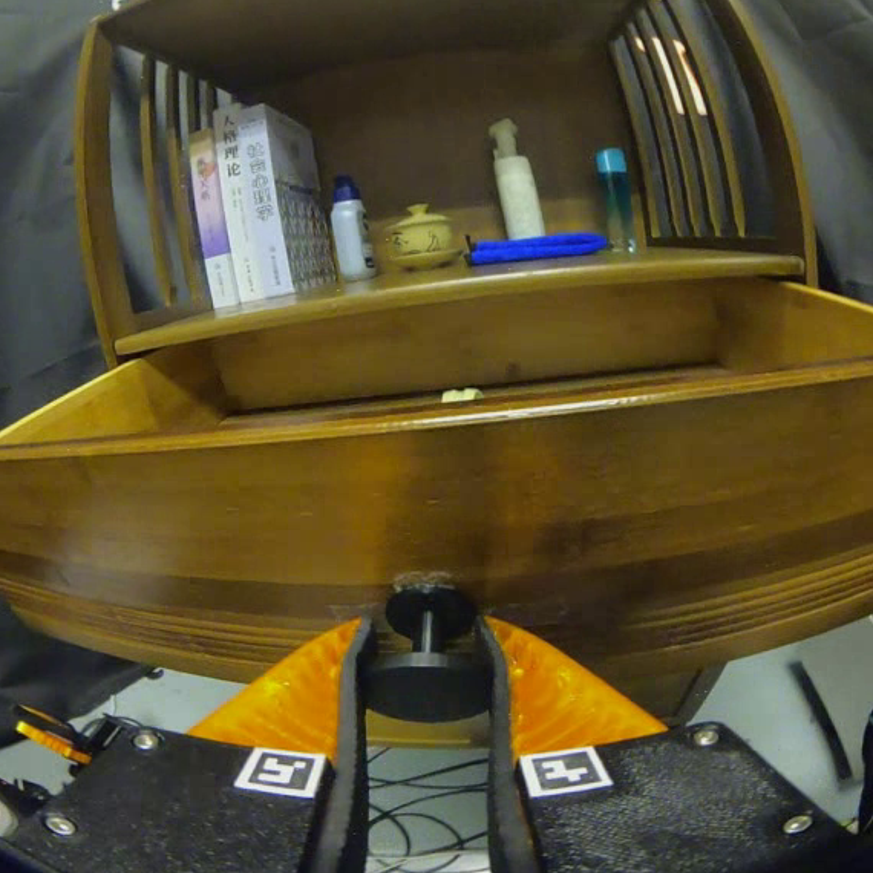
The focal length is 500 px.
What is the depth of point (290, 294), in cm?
48.5
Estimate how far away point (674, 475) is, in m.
0.119
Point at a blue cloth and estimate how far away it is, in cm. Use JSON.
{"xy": [536, 248], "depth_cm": 46.6}
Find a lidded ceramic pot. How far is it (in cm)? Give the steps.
Position in the image: (421, 239)
Edge pixels: (383, 238), (463, 238)
Apparent size = 463 - 383 = 80 px
Real size: about 8.9 cm
Distance from the camera = focal length * real size / apparent size = 500 * 8.9 / 80 = 55.6 cm
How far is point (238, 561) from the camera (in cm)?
14.7
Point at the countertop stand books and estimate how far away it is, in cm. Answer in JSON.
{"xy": [250, 212], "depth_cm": 47.1}
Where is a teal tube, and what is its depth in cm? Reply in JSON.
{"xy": [614, 196], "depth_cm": 50.1}
